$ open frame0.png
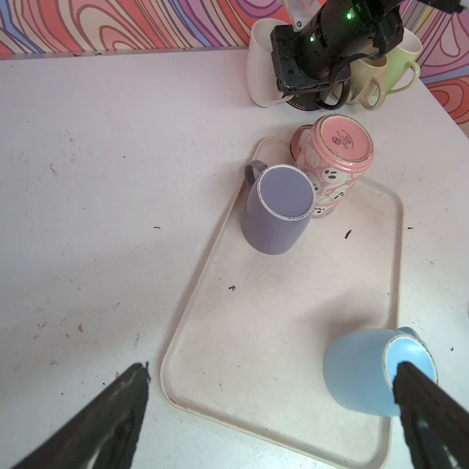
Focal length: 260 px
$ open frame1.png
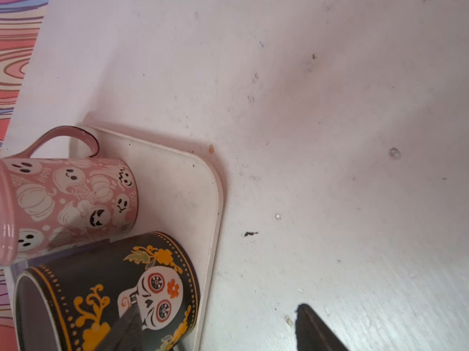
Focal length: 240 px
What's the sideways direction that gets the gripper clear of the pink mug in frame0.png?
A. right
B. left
B. left
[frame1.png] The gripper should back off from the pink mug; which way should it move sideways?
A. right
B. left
A. right
